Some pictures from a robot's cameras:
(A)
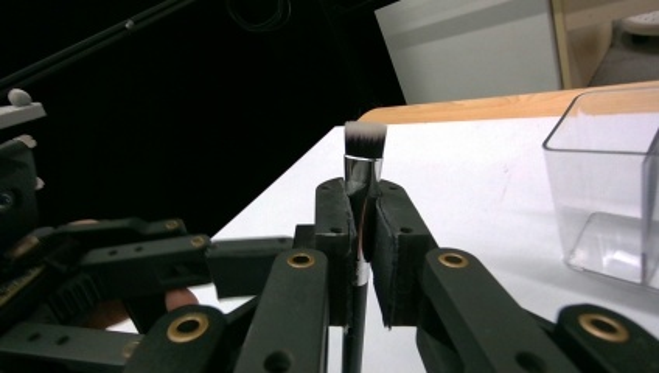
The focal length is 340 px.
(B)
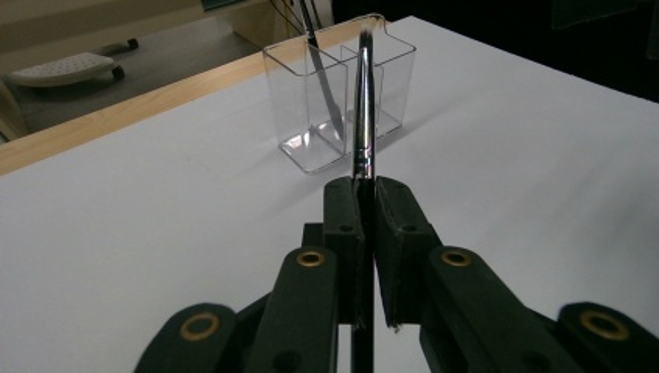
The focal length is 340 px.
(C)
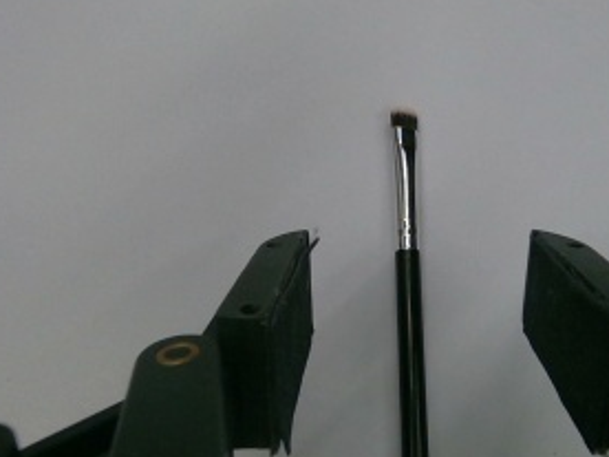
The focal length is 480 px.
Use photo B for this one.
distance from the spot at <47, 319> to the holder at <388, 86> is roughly 315 millimeters
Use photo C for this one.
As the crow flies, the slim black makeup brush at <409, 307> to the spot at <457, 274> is 18 millimeters.
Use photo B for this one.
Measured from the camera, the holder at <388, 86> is 308 millimeters away.
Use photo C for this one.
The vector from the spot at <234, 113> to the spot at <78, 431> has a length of 123 millimeters.
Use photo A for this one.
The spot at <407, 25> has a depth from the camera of 1520 millimeters.
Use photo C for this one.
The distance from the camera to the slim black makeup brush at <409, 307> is 137 millimeters.
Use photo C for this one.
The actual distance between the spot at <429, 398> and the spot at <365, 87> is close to 103 millimeters.
